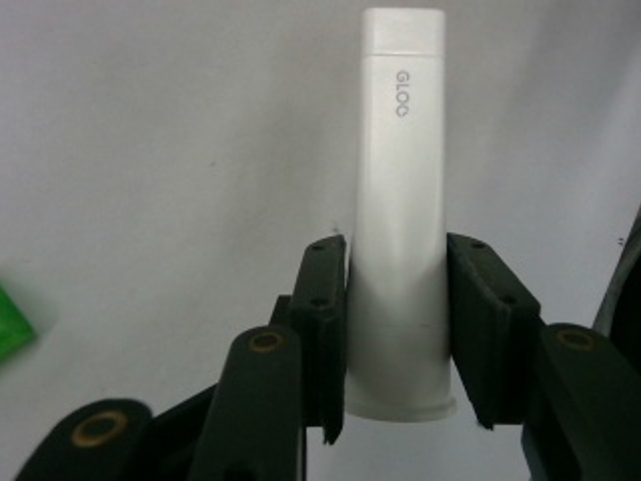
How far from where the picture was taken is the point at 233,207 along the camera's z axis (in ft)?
0.473

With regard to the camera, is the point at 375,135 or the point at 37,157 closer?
the point at 375,135

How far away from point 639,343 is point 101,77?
30.8cm

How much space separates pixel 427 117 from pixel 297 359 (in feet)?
0.165

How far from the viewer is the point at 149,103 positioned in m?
0.146

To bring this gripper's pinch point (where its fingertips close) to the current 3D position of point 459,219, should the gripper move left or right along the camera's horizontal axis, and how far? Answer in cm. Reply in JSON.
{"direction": "right", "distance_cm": 3.0}

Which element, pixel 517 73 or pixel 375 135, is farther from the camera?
pixel 517 73

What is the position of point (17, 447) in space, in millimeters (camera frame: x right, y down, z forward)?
(-85, 59, 130)

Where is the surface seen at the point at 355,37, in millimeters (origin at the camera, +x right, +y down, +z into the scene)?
(13, -74, 157)

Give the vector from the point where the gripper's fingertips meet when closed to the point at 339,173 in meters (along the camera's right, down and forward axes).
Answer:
(-0.013, -0.031, 0.037)

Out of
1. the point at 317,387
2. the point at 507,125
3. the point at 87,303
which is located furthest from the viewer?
the point at 507,125

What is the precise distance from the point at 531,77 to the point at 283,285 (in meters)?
0.123

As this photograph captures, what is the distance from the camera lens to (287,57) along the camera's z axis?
0.153 m

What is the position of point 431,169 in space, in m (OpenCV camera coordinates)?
(0.021, -0.013, 0.080)

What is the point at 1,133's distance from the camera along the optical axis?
0.141 m

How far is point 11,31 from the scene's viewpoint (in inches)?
5.72

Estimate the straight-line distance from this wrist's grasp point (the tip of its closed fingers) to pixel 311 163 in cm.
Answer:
5.4

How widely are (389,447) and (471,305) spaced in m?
0.089

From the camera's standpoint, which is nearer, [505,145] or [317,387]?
[317,387]

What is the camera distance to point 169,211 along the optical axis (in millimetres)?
142

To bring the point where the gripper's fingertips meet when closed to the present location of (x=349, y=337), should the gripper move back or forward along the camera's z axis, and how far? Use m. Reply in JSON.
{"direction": "back", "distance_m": 0.032}

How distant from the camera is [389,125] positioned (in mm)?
81

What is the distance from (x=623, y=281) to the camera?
10.66 inches

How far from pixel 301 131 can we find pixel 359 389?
0.096m

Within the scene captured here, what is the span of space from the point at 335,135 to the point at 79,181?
0.271 feet

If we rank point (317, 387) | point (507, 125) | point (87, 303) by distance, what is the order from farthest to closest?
point (507, 125) > point (87, 303) > point (317, 387)

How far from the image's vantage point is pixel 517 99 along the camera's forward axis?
15.9 centimetres
